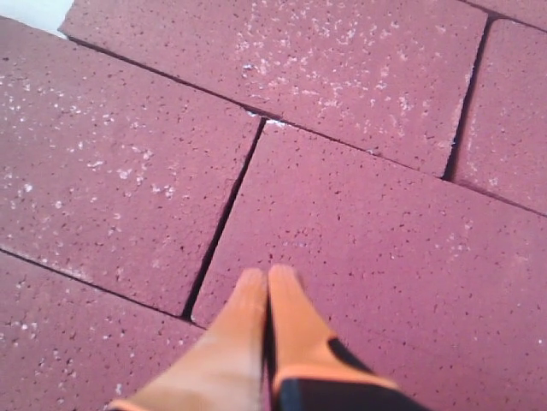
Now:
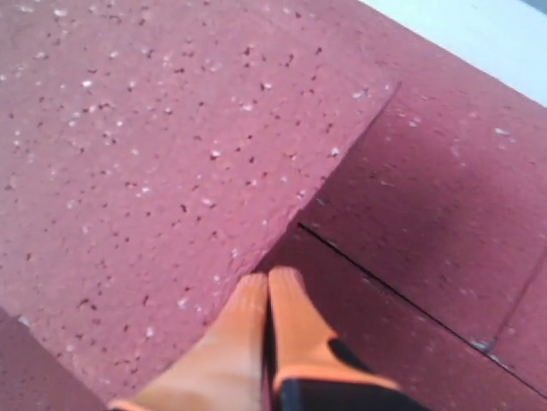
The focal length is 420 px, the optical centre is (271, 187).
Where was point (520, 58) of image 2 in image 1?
out of view
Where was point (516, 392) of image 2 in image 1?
out of view
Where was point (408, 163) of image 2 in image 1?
out of view
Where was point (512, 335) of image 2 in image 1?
out of view
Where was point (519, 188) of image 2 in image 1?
out of view
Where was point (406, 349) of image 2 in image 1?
out of view
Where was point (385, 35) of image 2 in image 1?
out of view
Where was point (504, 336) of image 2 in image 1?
out of view
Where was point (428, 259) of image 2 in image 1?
out of view
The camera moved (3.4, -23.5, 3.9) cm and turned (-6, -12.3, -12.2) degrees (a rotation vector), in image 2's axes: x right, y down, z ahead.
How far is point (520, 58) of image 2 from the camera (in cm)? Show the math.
In image 1: out of view, so can't triangulate
Estimated depth ≈ 21.4 cm
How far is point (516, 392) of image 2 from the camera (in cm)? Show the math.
In image 1: out of view, so can't triangulate
Estimated depth ≈ 19.4 cm
